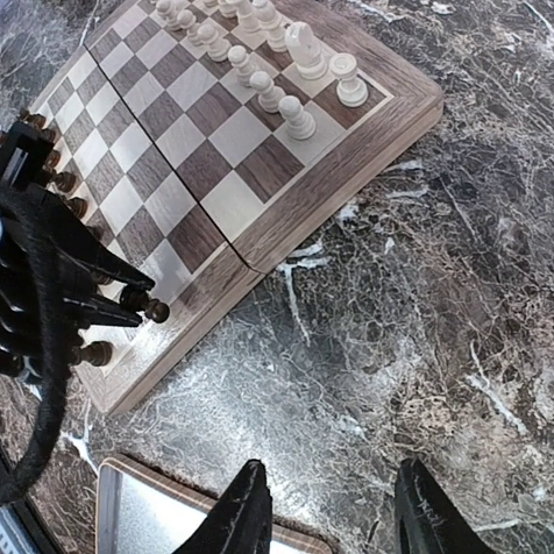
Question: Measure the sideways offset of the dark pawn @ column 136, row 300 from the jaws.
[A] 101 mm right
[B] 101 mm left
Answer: B

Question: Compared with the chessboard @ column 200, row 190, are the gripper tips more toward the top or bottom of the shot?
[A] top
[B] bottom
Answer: B

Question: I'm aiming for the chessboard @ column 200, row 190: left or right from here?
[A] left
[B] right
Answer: A

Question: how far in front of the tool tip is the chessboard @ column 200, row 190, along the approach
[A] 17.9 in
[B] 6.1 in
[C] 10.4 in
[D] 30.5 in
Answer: B

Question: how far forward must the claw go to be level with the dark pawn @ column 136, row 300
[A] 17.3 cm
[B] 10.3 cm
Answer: B

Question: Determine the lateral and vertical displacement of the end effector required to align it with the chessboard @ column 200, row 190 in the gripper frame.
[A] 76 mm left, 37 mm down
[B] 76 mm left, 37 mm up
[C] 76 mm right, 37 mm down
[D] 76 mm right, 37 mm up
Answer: B

